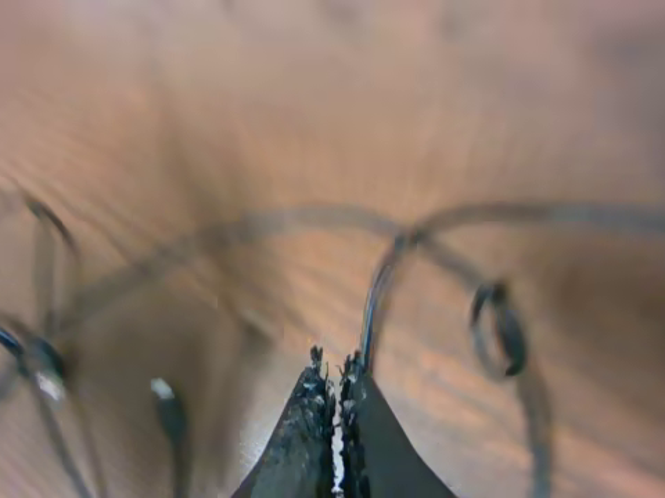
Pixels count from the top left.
<question>what is distance of point (112, 323) to the camera
Report lengths in centimetres.</question>
<answer>31.5 centimeters.</answer>
<question>Point (284, 199) is how far from the camera, in centimetres?</question>
<answer>31.3 centimeters.</answer>
<question>Say the depth of point (313, 224). Report lengths in centimetres.</question>
<answer>30.0 centimeters.</answer>
<question>hey which is further back, point (319, 168) or point (632, 435)</question>
<answer>Point (319, 168).</answer>
<question>Distance of point (225, 127) from the lens, in centimetres?</question>
<answer>35.3 centimeters.</answer>
<question>So how far is point (305, 407) from point (313, 224), in centimetres?</question>
<answer>22.4 centimeters.</answer>
<question>Checking: how far is point (305, 407) from my camera right now, in centimetres?</question>
<answer>8.1 centimeters.</answer>
